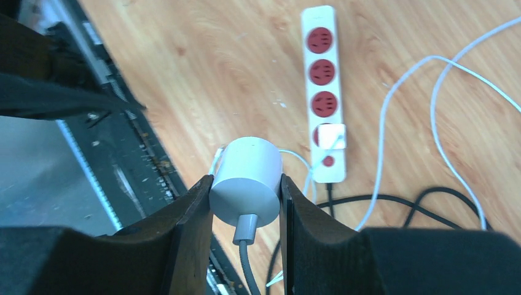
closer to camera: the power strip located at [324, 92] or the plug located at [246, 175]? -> Between the power strip located at [324, 92] and the plug located at [246, 175], the one closer to the camera is the plug.
